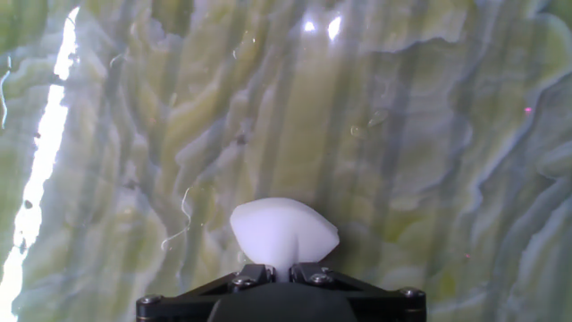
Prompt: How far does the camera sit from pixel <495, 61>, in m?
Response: 0.269 m

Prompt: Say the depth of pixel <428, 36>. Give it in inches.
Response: 10.8 in

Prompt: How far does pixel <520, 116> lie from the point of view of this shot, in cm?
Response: 26.7 cm

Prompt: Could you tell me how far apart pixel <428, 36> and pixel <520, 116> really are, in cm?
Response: 8.0 cm

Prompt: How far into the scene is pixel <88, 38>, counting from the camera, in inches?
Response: 11.3 in

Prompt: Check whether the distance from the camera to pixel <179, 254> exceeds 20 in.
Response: no

